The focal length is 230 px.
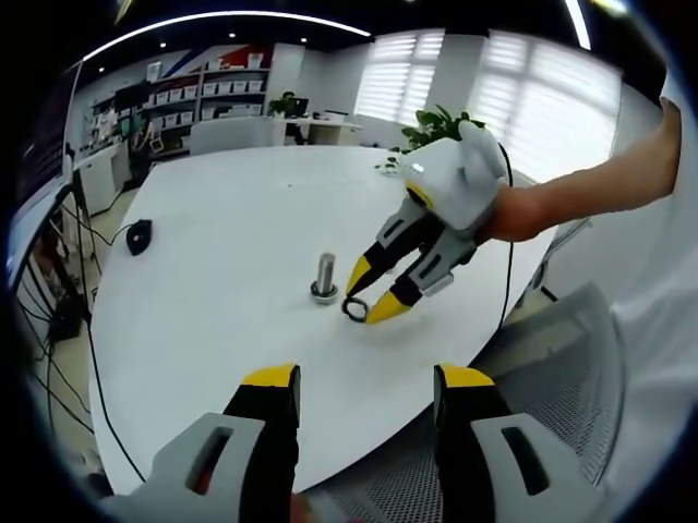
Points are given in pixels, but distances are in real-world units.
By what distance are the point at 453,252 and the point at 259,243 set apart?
1.037 feet

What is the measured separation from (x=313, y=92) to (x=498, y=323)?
17.112 feet

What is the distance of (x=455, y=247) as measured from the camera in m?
0.192

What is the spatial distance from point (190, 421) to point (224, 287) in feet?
0.623

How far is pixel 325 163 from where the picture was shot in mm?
854

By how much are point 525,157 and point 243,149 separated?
8.860 ft

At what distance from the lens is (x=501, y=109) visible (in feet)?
6.134

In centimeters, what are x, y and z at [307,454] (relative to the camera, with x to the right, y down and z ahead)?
(-4.7, 17.0, 15.4)

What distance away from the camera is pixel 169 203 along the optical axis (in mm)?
432

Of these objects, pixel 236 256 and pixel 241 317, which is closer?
pixel 241 317

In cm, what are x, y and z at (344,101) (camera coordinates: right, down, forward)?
(-29.2, -321.1, 364.3)

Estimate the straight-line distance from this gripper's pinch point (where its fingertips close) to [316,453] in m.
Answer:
0.126

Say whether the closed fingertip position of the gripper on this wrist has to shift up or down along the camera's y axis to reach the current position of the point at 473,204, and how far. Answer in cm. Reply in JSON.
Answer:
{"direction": "up", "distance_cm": 10.6}

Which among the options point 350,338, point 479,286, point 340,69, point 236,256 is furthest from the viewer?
point 340,69

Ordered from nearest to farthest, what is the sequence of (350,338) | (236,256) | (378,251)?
(378,251), (350,338), (236,256)

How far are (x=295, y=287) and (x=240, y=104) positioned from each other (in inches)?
178.85

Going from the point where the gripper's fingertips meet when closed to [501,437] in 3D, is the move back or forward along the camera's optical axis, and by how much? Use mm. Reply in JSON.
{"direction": "back", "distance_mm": 69}

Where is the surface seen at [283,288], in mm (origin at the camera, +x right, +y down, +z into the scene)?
(-106, 29, 308)

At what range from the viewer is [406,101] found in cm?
287.1

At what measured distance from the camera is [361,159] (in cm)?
103.7

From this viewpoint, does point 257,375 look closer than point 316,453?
Yes

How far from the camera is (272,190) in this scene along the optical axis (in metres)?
0.565

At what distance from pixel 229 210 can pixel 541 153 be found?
284.7 centimetres

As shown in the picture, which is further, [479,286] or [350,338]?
[479,286]

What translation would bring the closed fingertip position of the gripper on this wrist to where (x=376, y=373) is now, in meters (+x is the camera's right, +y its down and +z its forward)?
(0.016, 0.060, 0.123)

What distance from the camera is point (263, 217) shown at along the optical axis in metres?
0.444

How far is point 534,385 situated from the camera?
0.204 metres
